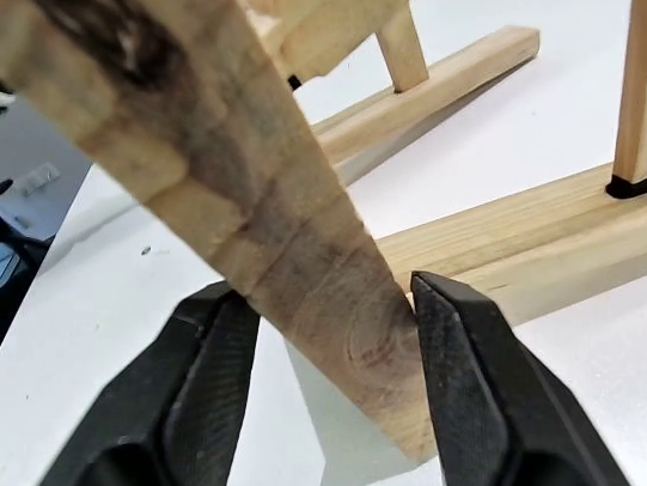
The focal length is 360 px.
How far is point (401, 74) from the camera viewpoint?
0.261m

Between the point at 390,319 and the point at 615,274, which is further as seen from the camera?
the point at 615,274

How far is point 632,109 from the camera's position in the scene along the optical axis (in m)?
0.120

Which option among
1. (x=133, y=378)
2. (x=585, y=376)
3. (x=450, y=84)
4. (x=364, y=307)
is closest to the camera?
(x=133, y=378)

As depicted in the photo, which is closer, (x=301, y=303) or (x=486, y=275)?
(x=301, y=303)

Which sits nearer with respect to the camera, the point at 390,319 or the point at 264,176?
the point at 264,176

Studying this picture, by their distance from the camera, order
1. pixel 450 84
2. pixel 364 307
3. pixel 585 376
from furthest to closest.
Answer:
pixel 450 84
pixel 585 376
pixel 364 307

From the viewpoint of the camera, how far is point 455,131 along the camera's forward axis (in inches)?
9.95

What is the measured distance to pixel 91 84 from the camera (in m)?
0.056

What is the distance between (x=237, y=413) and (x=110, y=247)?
31.7 cm

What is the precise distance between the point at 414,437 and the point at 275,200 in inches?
3.61

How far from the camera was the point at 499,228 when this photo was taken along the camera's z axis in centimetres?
14.1

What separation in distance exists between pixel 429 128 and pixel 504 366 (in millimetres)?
240

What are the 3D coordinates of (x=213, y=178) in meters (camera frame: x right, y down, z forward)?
(-0.019, -0.011, 0.065)

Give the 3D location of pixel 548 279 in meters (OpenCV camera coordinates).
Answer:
(0.082, 0.013, 0.128)

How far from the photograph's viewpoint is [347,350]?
0.091 meters

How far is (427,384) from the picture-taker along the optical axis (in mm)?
87

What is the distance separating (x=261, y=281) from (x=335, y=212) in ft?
0.067

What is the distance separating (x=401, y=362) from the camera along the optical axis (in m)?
0.100

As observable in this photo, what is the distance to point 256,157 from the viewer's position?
0.216 feet

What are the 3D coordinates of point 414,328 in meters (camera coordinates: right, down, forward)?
(0.025, 0.024, 0.098)

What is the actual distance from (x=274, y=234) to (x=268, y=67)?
0.029 meters

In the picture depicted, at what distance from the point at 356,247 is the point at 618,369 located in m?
0.104
